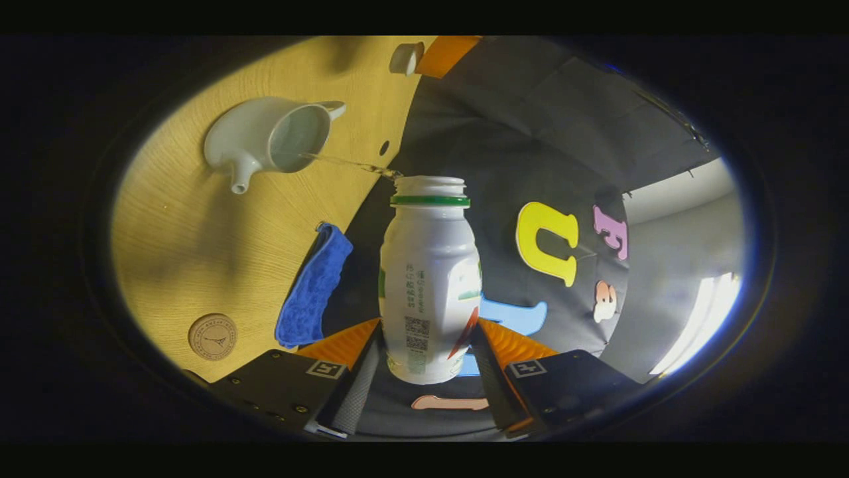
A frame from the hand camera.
(1) Can the hand, opened 3cm, get around the tilted bottle?
Solution: Nope
